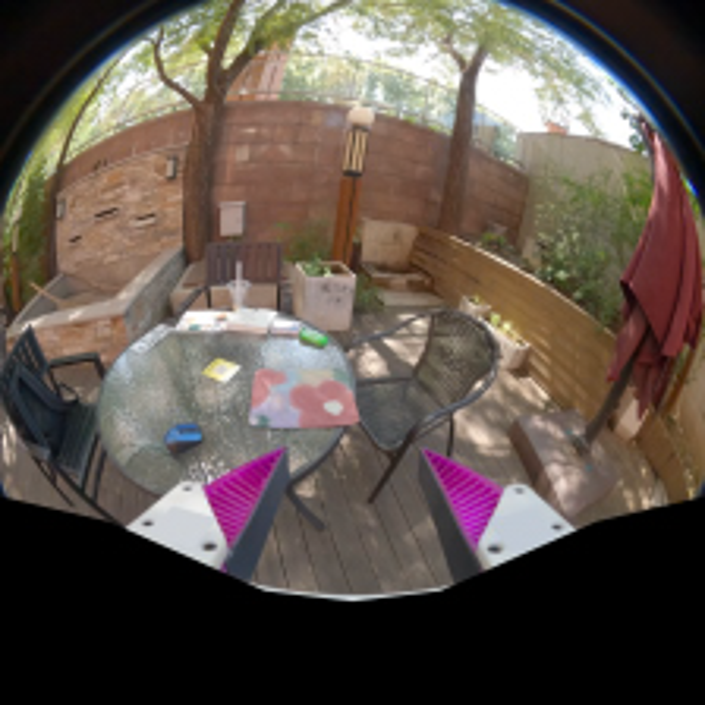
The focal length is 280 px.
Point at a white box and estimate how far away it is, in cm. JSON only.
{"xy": [322, 297], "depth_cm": 217.3}
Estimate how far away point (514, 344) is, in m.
2.205
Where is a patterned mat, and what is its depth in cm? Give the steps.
Position in the image: (303, 385)
Edges: (253, 398), (354, 398)
Size in the image = 354 - 253 = 101 px
Actual size ≈ 25.3 cm
Distance = focal length * actual size / size in the image = 280 * 25.3 / 101 = 70.1 cm
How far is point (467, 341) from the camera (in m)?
1.134
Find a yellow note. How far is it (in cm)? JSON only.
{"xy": [221, 369], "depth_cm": 71.0}
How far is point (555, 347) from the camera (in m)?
1.942
